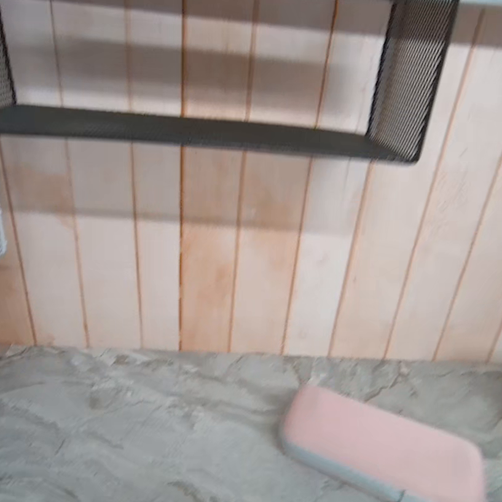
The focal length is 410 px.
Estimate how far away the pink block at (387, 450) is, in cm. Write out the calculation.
True span ≈ 6.9 cm
Endpoints: (373, 493), (400, 416)
Apparent span = √((400 − 373)² + (493 − 416)²) = 82 px
Depth = focal length × true span ÷ apparent span = 410 × 6.9 ÷ 82 = 34.5 cm
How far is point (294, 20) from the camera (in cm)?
36.9
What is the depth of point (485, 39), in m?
0.383
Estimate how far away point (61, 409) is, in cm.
42.0
